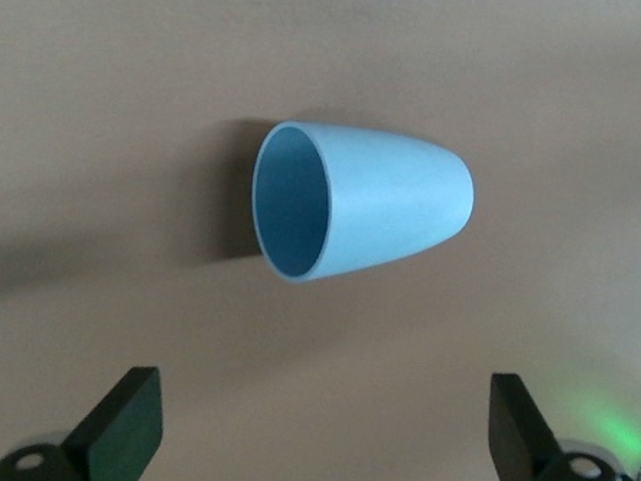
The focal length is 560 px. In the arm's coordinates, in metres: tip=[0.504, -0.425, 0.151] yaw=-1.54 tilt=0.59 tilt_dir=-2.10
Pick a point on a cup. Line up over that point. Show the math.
Cup: pixel (348, 200)
Going straight down, the gripper lands at: (199, 225)
Offset right in the image ≈ 0.040 m
Offset up in the image ≈ 0.034 m
Image right, in the arm's axes = (cos(yaw), sin(yaw)) = (cos(-1.54), sin(-1.54)) = (0.031, -1.000)
Image up, in the arm's axes = (-sin(yaw), cos(yaw)) = (1.000, 0.031)
Move = offset right × image right + offset up × image up = 0.040 × (0.031, -1.000) + 0.034 × (1.000, 0.031) = (0.035, -0.039) m
Goal = tip + move = (0.504, -0.425) + (0.035, -0.039) = (0.539, -0.464) m
Length of the move = √(0.035² + (-0.039)²) = 0.052 m
Lined up before moving (within 0.02 m)? 0.052 ≥ 0.02, so no
